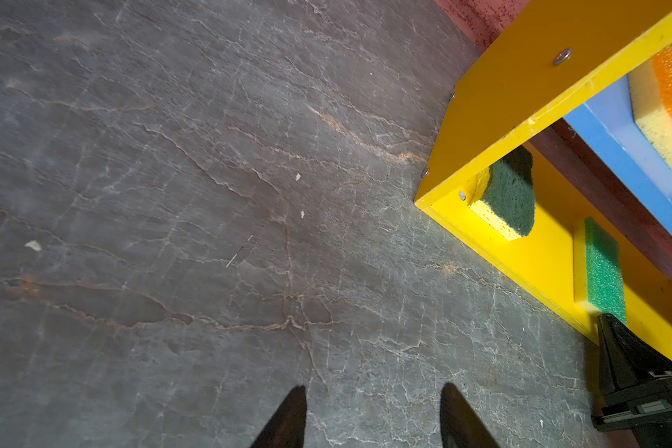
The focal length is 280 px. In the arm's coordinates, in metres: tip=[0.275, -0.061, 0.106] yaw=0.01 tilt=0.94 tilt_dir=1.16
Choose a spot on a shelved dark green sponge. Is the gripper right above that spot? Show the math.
Shelved dark green sponge: at (504, 200)
Where the gripper would land: (294, 380)
Error right in the image ≈ 0.187 m
Error up in the image ≈ 0.148 m
Image right, in the arm's axes = (cos(yaw), sin(yaw)) = (cos(0.01), sin(0.01)) = (1.000, 0.010)
Image up, in the arm's axes = (-sin(yaw), cos(yaw)) = (-0.010, 1.000)
Move = error right × image right + error up × image up = 0.187 × (1.000, 0.010) + 0.148 × (-0.010, 1.000) = (0.186, 0.150) m
Target = tip + move = (0.275, -0.061) + (0.186, 0.150) = (0.461, 0.089) m
Length of the move = √(0.186² + 0.150²) = 0.239 m
Lined up (within 0.02 m)? 0.239 ≥ 0.02, so no
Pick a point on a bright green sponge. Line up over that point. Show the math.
Bright green sponge: at (597, 268)
Where the gripper would land: (294, 380)
Error right in the image ≈ 0.348 m
Error up in the image ≈ 0.103 m
Image right, in the arm's axes = (cos(yaw), sin(yaw)) = (cos(0.01), sin(0.01)) = (1.000, 0.010)
Image up, in the arm's axes = (-sin(yaw), cos(yaw)) = (-0.010, 1.000)
Move = error right × image right + error up × image up = 0.348 × (1.000, 0.010) + 0.103 × (-0.010, 1.000) = (0.347, 0.106) m
Target = tip + move = (0.275, -0.061) + (0.347, 0.106) = (0.622, 0.045) m
Length of the move = √(0.347² + 0.106²) = 0.363 m
Lined up already (within 0.02 m)? 0.363 ≥ 0.02, so no
